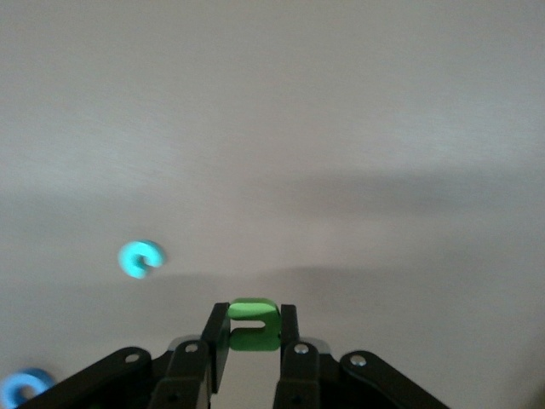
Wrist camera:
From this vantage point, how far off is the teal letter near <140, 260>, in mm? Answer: Approx. 230 millimeters.
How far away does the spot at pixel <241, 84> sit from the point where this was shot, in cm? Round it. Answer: Approx. 22 centimeters.
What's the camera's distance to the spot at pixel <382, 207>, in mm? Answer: Approx. 234 millimeters.
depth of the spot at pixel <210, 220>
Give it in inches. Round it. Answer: Approx. 9 inches.
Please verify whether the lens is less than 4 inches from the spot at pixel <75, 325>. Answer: No.
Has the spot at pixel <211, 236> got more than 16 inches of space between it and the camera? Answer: No.
